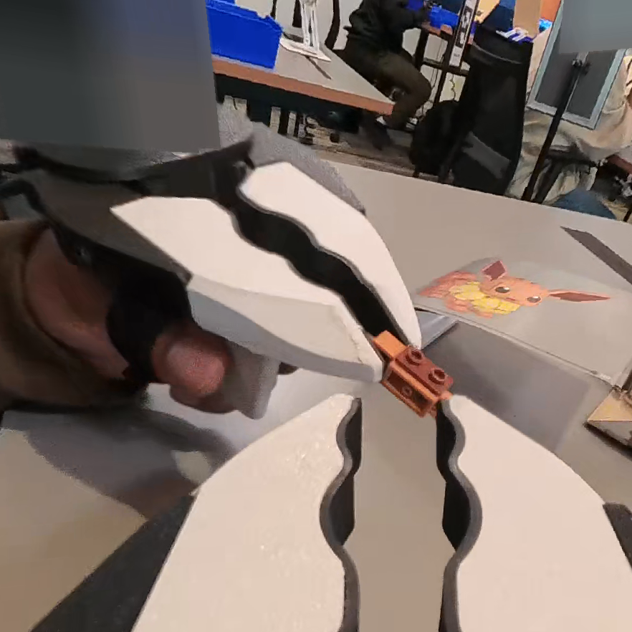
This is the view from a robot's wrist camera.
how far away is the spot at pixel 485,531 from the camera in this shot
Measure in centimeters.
8.1 centimeters

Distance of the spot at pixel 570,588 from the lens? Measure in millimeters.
69 millimeters

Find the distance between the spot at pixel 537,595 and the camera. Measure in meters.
0.068 meters

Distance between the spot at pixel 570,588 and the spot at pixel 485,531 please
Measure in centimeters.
1.6 centimeters

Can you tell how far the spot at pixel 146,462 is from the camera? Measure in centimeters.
26.2 centimeters

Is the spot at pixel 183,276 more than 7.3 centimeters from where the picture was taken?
yes

